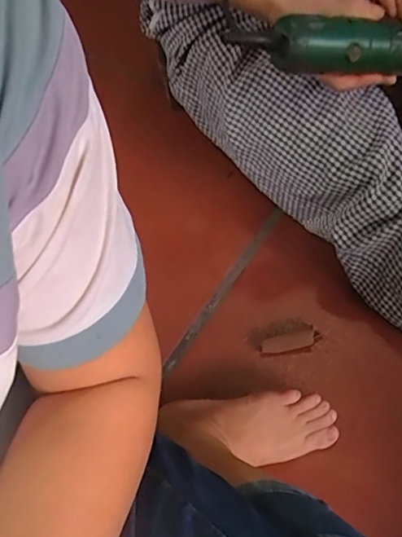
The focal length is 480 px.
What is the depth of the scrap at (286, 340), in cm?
61.1
